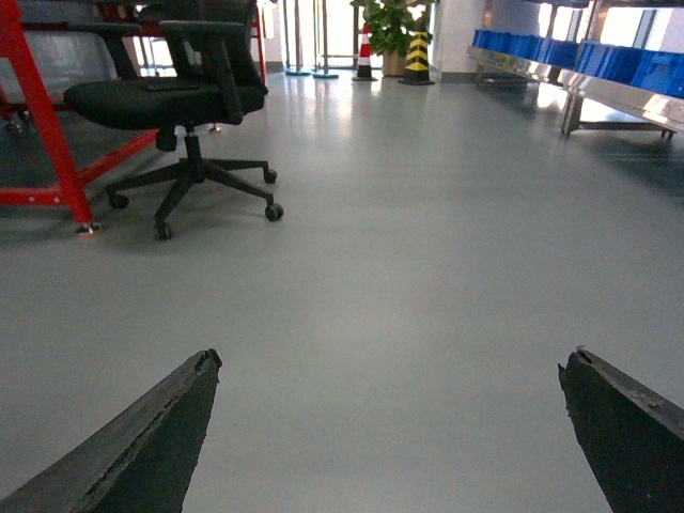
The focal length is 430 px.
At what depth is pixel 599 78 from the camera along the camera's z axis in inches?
80.18

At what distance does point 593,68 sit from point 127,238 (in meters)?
2.232

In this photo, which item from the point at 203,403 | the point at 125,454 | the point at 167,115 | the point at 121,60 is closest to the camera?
the point at 125,454

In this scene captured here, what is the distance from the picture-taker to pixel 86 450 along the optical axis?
0.233ft

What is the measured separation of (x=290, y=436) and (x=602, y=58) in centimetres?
226.0

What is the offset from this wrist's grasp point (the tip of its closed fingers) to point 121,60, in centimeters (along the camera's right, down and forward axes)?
(-82.5, -76.5, 143.1)

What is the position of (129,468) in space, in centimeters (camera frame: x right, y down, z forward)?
(-3.6, 3.4, 7.1)

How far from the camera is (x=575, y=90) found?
7.294 feet

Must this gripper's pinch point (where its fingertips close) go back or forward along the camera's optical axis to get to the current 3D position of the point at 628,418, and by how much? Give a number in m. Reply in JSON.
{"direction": "back", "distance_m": 0.024}

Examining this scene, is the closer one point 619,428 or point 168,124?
point 619,428

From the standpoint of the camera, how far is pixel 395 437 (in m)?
0.761

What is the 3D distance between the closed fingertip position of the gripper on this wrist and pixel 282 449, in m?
0.714

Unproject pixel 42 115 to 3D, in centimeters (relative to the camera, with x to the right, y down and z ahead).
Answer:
(-88.0, -43.3, 122.7)

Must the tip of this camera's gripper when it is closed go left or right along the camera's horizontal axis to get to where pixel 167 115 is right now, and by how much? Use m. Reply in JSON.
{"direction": "left", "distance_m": 0.517}

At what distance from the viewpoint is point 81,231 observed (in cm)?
143.6

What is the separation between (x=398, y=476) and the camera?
2.292 ft

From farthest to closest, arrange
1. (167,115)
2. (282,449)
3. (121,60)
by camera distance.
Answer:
(121,60) > (167,115) > (282,449)

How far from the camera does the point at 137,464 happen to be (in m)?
0.073

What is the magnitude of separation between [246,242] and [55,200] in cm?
62.8

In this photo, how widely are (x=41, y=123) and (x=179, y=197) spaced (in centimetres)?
42.3

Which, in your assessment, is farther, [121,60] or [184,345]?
[121,60]

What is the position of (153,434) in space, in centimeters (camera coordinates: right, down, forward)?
(-3.5, 3.0, 7.7)

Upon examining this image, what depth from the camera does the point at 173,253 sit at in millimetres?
1321

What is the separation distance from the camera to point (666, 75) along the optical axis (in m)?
1.652

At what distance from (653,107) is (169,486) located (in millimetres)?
2132

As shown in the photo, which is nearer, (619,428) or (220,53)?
(619,428)
